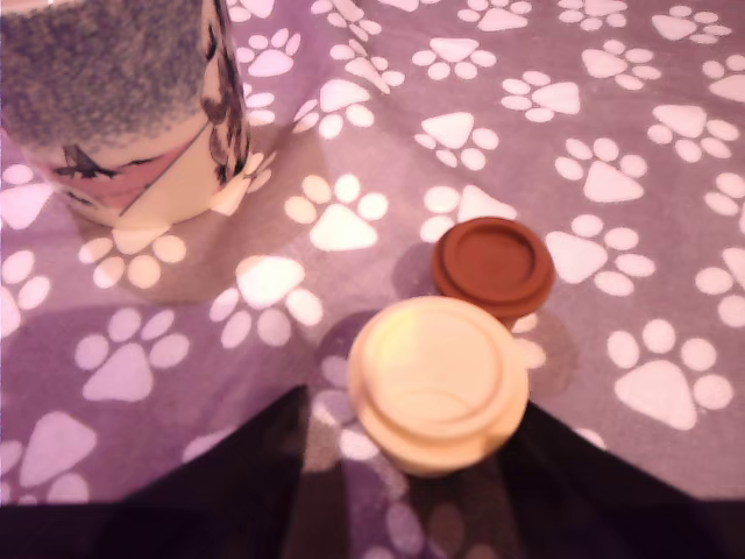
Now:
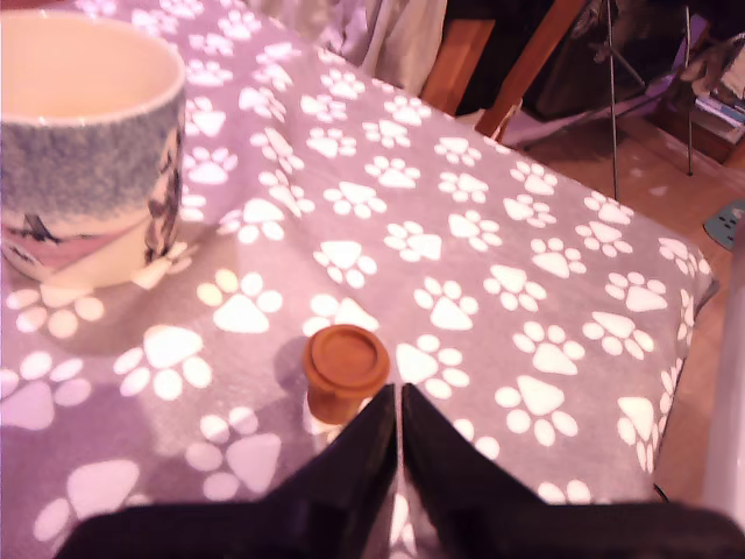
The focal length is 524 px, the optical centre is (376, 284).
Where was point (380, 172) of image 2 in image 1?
[478, 16]
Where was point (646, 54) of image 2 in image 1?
out of view
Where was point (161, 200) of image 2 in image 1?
[216, 98]
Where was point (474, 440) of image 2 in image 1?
[678, 346]
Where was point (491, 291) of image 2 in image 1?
[661, 142]
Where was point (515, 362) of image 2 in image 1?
[713, 232]
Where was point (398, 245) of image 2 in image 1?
[521, 104]
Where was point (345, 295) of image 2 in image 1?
[464, 182]
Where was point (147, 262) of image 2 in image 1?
[222, 183]
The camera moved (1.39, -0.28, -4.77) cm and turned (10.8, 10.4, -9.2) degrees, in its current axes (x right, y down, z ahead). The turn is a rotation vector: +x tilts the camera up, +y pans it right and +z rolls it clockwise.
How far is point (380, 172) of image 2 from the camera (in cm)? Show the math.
Same point in image 1: (478, 16)
Lens distortion: small
With the camera's turn undone = (478, 16) rotated by (-10.8, -10.4, 9.2) degrees = (408, 146)
Parallax in x = 408 - 380 = 28 px
Pixels from centre = 408 - 376 = 32 px
Depth = (focal length × move right - pixels from centre × move ahead) / parallax = (524 × 1.39 - 32 × (-4.77)) / 28 = (728.36 - (-152.64)) / 28 = 881 / 28 = 31.5 cm
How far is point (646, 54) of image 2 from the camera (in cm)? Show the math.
Same point in image 1: out of view, so can't triangulate
Depth ≈ 185.9 cm
